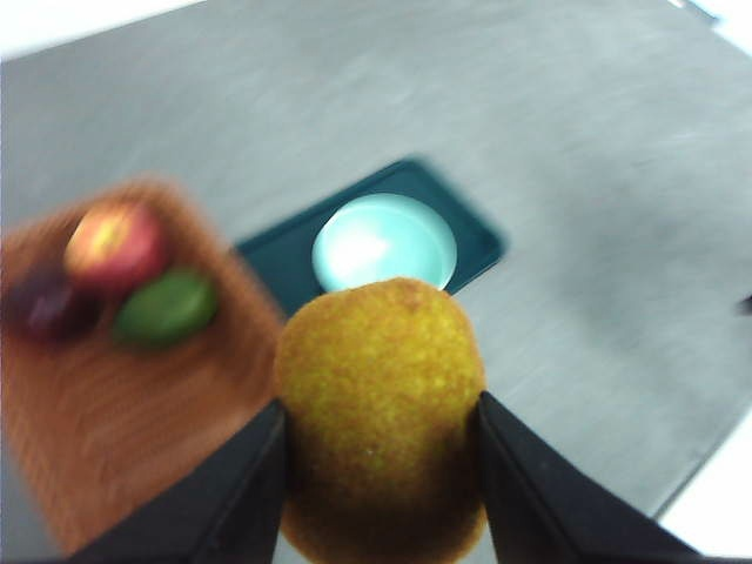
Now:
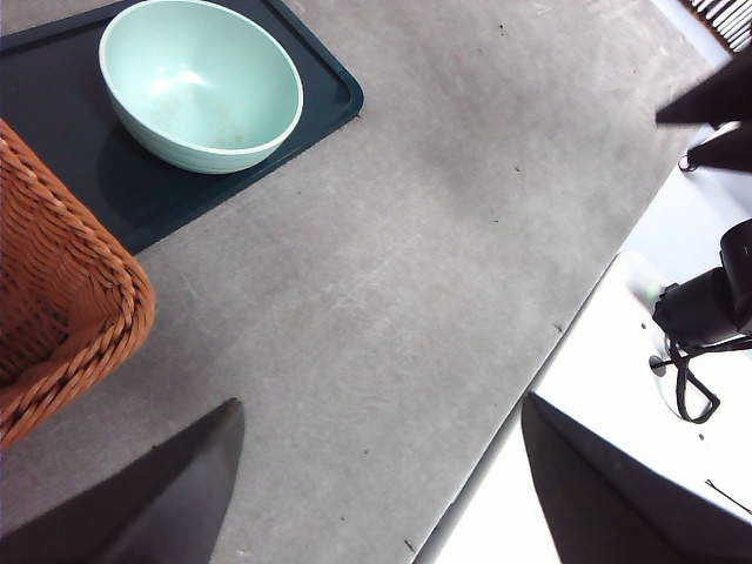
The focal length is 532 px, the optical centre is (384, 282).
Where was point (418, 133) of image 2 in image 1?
[555, 272]
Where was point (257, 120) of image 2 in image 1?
[420, 277]
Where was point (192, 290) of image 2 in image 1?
hidden
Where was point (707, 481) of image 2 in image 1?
out of view
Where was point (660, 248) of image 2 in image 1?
out of view
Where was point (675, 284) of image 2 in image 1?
out of view
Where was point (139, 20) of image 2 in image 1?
[342, 221]
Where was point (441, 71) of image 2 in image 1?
[578, 213]
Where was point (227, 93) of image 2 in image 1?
[399, 256]
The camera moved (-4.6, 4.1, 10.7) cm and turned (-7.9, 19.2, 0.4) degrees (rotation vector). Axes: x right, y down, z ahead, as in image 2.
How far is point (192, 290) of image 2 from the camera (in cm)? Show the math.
Same point in image 1: hidden, so can't triangulate
Estimated depth ≈ 33.2 cm
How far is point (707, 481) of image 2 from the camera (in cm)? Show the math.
Same point in image 1: out of view, so can't triangulate
Estimated depth ≈ 45.5 cm
